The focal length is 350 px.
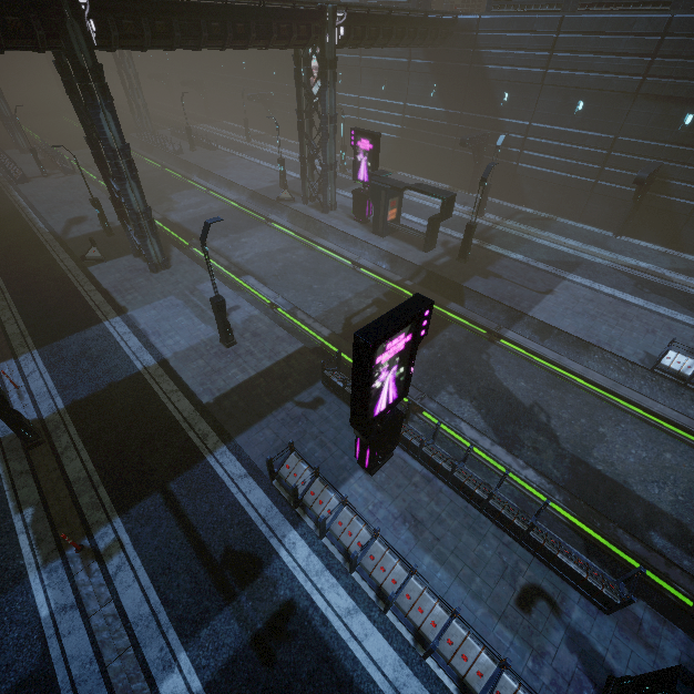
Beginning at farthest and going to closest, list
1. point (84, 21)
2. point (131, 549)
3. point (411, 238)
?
point (411, 238)
point (84, 21)
point (131, 549)

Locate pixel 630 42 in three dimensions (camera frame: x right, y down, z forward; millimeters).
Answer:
(17112, -18408, 21361)

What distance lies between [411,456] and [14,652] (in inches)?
440

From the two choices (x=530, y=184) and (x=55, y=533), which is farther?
(x=530, y=184)

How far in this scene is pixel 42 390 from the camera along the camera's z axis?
1403 centimetres

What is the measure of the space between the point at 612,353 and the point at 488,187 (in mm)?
15953

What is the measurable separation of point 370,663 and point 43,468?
1148 centimetres

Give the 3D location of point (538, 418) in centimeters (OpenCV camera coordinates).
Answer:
(799, 298, 1492)

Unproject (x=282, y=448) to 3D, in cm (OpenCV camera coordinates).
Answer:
(-226, 352, 1236)

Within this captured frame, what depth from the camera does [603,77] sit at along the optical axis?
2285cm

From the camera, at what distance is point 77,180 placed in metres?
32.9

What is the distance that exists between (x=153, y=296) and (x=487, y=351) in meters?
17.8

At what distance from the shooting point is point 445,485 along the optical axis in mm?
11504

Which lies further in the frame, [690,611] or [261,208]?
[261,208]

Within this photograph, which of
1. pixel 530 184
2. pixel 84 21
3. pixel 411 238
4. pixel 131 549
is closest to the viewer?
pixel 131 549

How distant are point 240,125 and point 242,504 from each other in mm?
57811

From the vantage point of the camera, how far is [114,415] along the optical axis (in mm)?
13236

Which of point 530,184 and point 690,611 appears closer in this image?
point 690,611

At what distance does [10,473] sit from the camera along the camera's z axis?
37.5 feet

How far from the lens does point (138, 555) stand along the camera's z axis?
9.78 metres

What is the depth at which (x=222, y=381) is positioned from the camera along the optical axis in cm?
1459

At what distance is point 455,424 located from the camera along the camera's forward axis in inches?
541

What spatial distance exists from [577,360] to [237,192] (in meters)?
30.6
